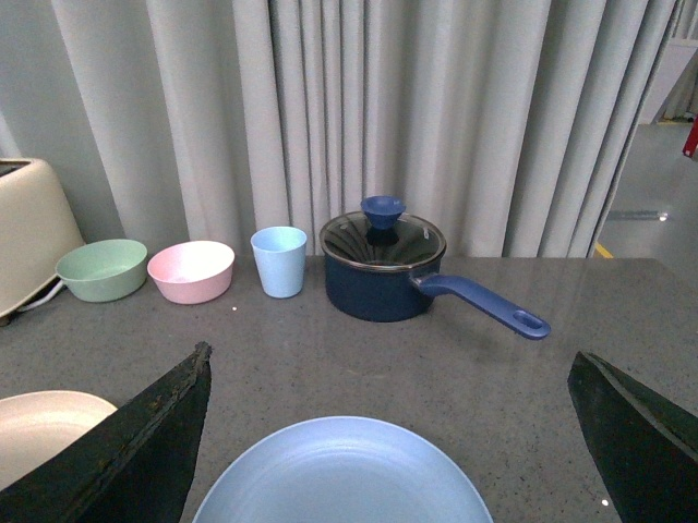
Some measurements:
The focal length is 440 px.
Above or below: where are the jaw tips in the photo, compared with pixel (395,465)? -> above
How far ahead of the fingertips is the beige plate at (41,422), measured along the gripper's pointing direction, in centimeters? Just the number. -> 19.9
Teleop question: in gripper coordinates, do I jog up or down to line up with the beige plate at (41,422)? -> down
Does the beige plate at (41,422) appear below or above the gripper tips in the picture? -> below
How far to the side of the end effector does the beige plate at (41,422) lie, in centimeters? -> 29.7 left
